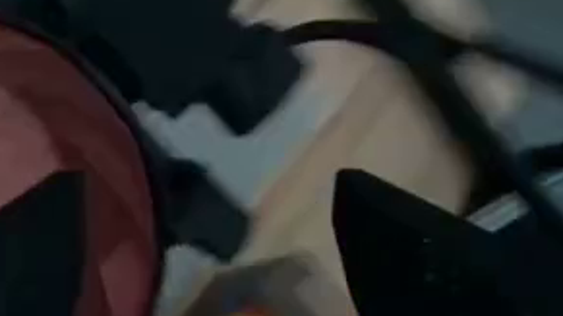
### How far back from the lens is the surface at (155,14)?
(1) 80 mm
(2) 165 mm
(2) 165 mm

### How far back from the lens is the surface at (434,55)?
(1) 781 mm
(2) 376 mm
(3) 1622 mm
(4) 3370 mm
(1) 781 mm

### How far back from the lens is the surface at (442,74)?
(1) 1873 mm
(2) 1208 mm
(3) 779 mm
(3) 779 mm

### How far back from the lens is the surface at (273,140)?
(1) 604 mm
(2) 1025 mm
(1) 604 mm

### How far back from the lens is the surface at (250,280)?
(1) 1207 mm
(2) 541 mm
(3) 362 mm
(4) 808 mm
(2) 541 mm

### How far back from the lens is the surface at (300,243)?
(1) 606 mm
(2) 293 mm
(1) 606 mm

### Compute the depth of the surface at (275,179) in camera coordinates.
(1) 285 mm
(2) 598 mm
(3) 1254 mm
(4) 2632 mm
(2) 598 mm

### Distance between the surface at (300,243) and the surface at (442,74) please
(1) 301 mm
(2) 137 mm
(1) 301 mm

